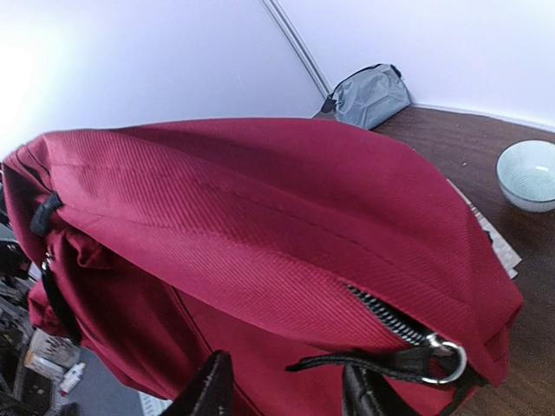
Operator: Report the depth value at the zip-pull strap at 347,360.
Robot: around 8.1 cm
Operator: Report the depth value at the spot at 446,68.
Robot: around 47.4 cm
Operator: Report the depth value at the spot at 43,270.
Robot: around 12.5 cm
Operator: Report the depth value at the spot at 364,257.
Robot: around 8.4 cm
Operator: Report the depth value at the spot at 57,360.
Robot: around 57.9 cm
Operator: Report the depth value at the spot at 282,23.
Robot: around 72.9 cm
